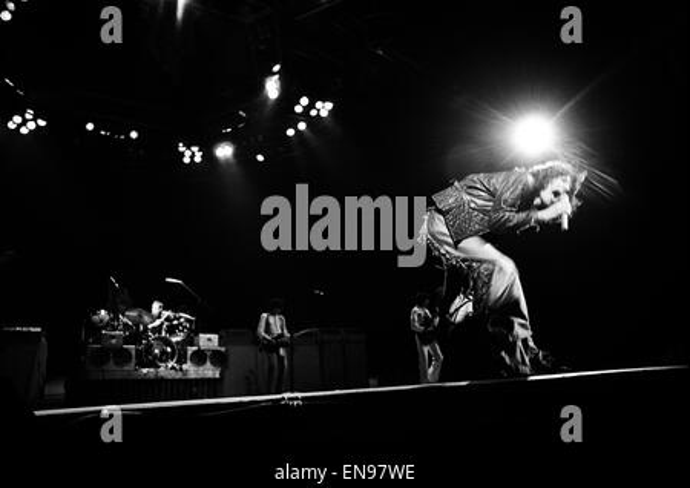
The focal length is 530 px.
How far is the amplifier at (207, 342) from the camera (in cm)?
865.6
